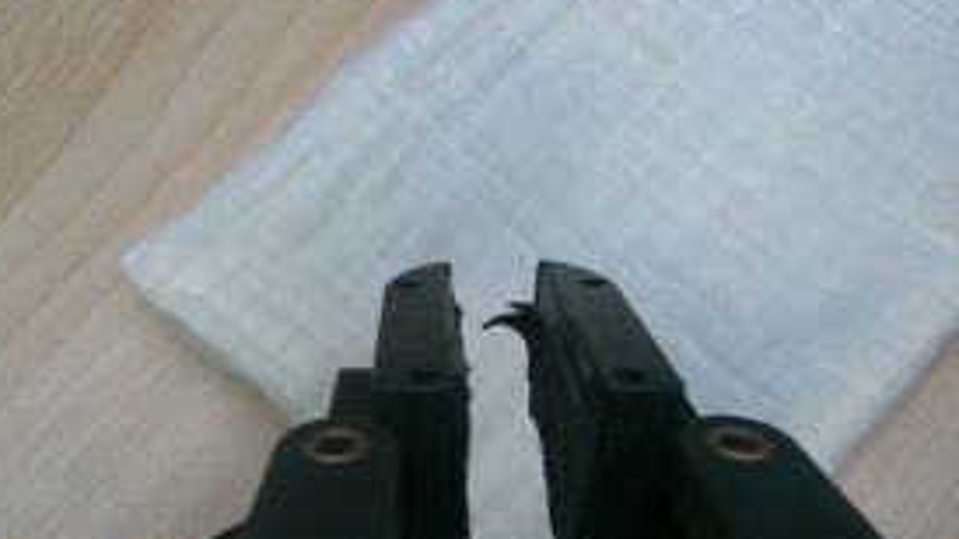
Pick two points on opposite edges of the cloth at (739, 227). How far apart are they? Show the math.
Physical size ≈ 14.7 cm
Endpoints: (426, 7), (927, 359)
Apparent size = sqrt((927 - 426)^2 + (359 - 7)^2) = 612 px
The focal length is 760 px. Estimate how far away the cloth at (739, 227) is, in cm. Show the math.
Distance from the camera = focal length * physical size / apparent size = 760 * 14.7 / 612 = 18.3 cm
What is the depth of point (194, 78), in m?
0.19
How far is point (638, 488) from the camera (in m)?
0.08
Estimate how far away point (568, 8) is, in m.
0.20
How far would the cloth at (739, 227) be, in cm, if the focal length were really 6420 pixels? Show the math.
Distance from the camera = focal length * physical size / apparent size = 6420 * 14.7 / 612 = 154.2 cm
